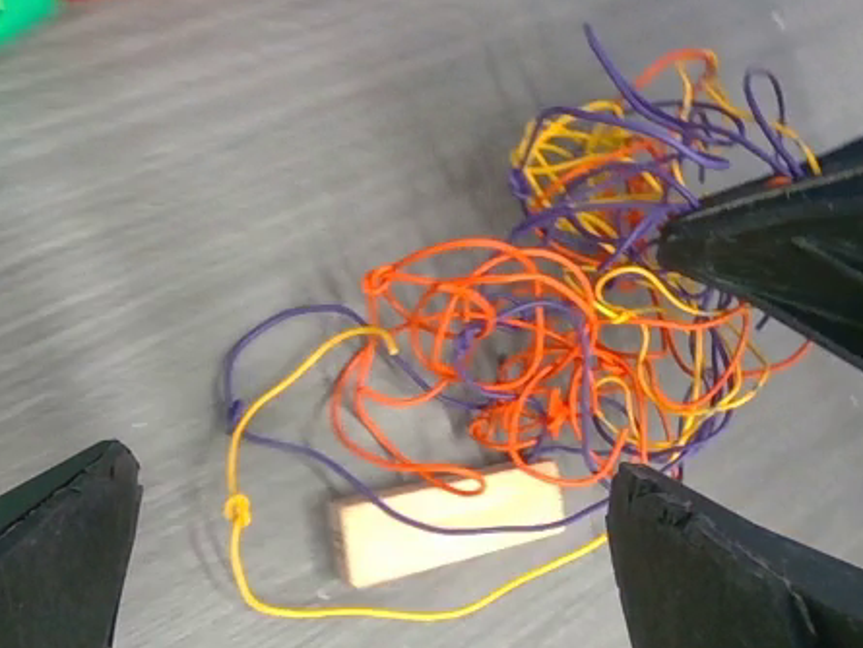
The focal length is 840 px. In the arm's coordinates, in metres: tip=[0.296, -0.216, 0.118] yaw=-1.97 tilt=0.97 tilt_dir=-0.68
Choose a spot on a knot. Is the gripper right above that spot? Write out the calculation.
Knot: pixel (235, 511)
Going straight down, the gripper lands at: (238, 448)
Error right in the image: about -0.001 m
Error up in the image: about -0.018 m
Image right, in the arm's axes = (cos(yaw), sin(yaw)) = (cos(-1.97), sin(-1.97)) = (-0.389, -0.921)
Image up, in the arm's axes = (-sin(yaw), cos(yaw)) = (0.921, -0.389)
Move = error right * image right + error up * image up = -0.001 * (-0.389, -0.921) + (-0.018) * (0.921, -0.389) = (-0.016, 0.008) m
New position = tip + move = (0.296, -0.216) + (-0.016, 0.008) = (0.280, -0.208) m
Length of the move = sqrt((-0.016)^2 + 0.008^2) = 0.018 m
Lined up (within 0.02 m)? 0.018 < 0.02, so yes
